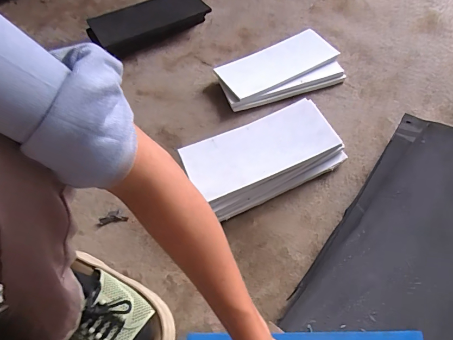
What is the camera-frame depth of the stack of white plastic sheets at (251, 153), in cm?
62.9
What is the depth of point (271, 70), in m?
0.772
